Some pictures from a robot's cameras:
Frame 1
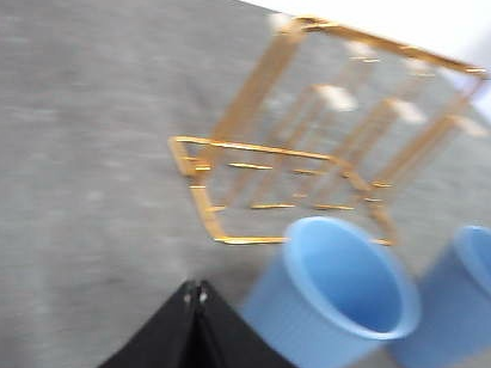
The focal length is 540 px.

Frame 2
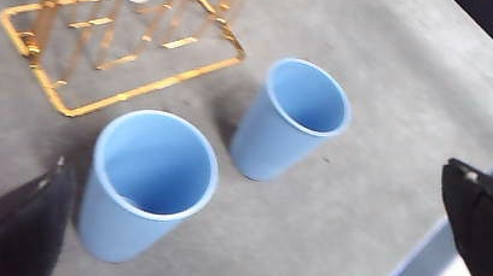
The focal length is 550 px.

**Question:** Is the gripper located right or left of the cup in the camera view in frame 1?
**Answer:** Left

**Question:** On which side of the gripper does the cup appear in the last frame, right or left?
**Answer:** Left

